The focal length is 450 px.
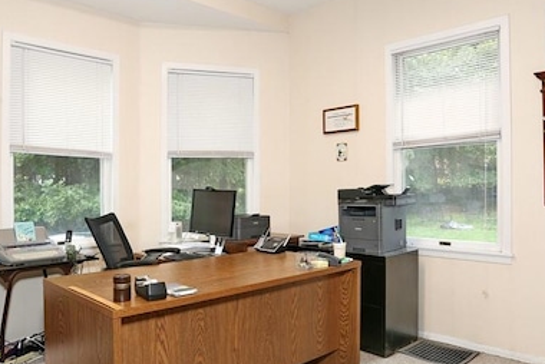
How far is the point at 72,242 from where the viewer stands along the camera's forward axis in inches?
141

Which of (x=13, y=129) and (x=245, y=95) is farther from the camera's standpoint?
(x=245, y=95)

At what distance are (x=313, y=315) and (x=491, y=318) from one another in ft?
5.11

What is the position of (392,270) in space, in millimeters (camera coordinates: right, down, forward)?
(883, 656, 3330)

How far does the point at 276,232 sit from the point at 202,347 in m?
2.51

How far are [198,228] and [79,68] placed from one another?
171cm

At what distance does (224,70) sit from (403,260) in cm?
244

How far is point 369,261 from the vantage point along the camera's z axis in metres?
3.35

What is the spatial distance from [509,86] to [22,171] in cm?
372

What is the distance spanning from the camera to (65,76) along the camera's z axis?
12.1 feet

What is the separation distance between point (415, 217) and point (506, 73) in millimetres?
1292

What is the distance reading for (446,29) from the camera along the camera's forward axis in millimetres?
3571

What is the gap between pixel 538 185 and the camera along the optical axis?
124 inches

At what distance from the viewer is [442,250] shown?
359 cm

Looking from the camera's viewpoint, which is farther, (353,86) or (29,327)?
(353,86)

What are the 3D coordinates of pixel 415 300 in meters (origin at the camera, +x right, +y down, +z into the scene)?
(1.13, 0.95, 3.59)

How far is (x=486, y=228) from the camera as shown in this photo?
3452mm

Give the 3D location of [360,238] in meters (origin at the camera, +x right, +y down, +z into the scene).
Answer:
(0.68, 0.44, 3.48)

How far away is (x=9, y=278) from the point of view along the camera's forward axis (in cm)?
296

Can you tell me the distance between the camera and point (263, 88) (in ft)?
14.9

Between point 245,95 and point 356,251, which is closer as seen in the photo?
point 356,251
